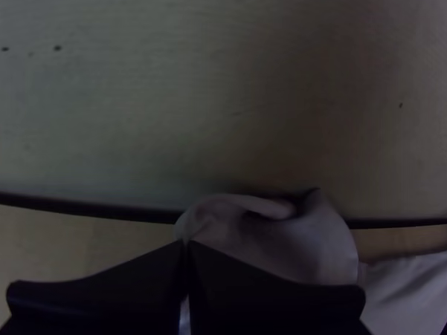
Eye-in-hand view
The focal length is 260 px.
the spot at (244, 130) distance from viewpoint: 15 centimeters
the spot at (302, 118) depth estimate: 14 centimeters
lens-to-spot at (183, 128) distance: 14 centimeters
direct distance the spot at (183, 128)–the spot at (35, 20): 10 centimeters
